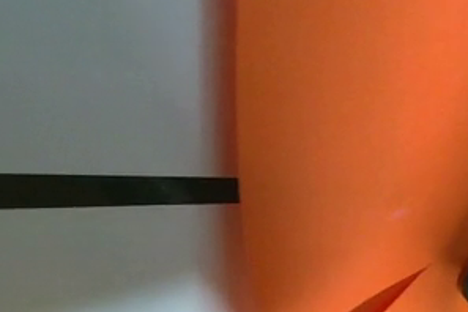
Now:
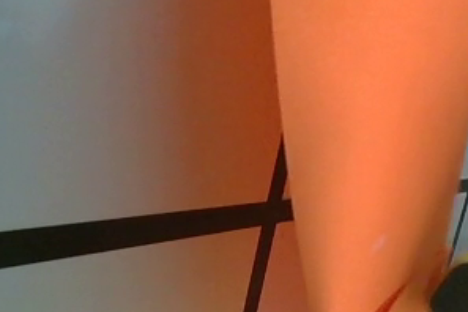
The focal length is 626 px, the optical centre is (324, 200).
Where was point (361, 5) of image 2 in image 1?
[436, 19]
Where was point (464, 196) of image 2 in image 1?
out of view
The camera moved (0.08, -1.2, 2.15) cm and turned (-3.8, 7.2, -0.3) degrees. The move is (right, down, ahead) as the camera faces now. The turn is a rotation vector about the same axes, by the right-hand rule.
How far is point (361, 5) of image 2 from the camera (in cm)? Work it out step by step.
Same point in image 1: (436, 19)
Lens distortion: small
Corrected for the turn = (436, 19) rotated by (3.8, -7.2, 0.3) degrees = (359, -24)
Shift in y = -24 - 5 = -29 px
Pixels from centre = -24 - 200 = -224 px
Depth = (focal length * move down - pixels from centre * move ahead) / shift = (626 * (-1.2) - (-224) * 2.15) / (-29) = (-751.2 - (-481.6)) / (-29) = -269.6 / (-29) = 9.3 cm
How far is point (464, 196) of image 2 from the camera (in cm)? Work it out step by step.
Same point in image 1: out of view, so can't triangulate
Depth by eye ~ 18.3 cm
